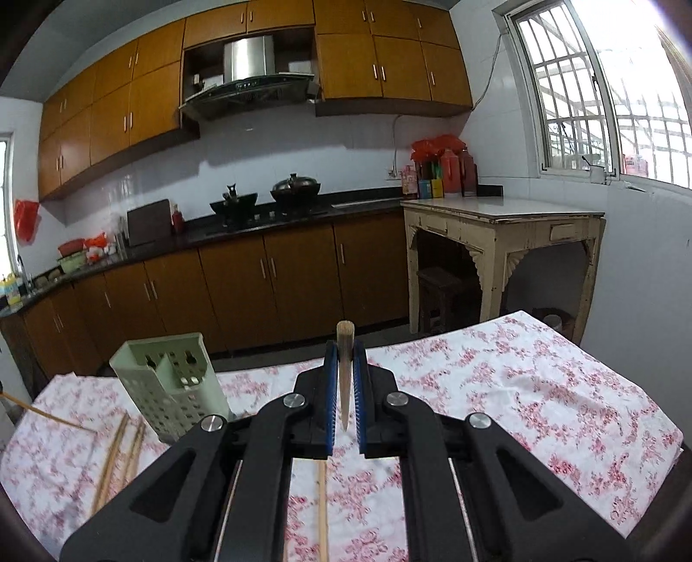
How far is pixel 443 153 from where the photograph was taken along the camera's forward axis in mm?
1656

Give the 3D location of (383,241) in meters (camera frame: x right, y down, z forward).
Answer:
(0.215, -0.229, 1.511)

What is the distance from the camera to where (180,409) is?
25.4 centimetres

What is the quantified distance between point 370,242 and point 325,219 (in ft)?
0.928

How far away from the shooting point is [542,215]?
71.3cm

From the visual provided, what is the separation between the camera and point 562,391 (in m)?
0.285

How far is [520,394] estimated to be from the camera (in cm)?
31.2

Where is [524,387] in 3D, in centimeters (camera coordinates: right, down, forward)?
(27.6, 16.4, 32.1)

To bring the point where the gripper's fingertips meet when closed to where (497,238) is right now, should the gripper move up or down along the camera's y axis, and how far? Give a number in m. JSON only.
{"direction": "up", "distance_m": 0.167}

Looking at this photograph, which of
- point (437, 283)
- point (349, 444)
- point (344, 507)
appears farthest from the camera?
point (437, 283)

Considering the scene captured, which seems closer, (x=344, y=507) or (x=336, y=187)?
(x=344, y=507)

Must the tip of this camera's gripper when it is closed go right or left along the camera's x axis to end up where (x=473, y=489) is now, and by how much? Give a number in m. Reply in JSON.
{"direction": "right", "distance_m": 0.033}

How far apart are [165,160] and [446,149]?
211.8cm

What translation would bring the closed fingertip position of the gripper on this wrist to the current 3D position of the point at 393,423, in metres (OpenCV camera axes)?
(0.013, 0.007, -0.057)

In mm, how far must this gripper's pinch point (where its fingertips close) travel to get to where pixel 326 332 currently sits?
1541

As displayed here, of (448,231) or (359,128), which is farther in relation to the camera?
(359,128)

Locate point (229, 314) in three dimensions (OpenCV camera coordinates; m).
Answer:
(-0.689, 0.195, 1.465)

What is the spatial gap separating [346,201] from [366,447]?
1.994m

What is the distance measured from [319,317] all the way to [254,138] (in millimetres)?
1360

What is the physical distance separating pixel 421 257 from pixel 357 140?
3.405ft

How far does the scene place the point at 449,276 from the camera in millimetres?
1248

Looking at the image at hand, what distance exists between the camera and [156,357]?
285 millimetres

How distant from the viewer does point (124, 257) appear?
130.5 cm

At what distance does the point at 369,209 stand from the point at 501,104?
1.206m

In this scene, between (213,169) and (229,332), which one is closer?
(229,332)

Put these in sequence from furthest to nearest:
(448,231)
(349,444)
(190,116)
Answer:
(190,116) → (448,231) → (349,444)

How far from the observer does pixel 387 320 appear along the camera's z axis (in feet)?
5.581
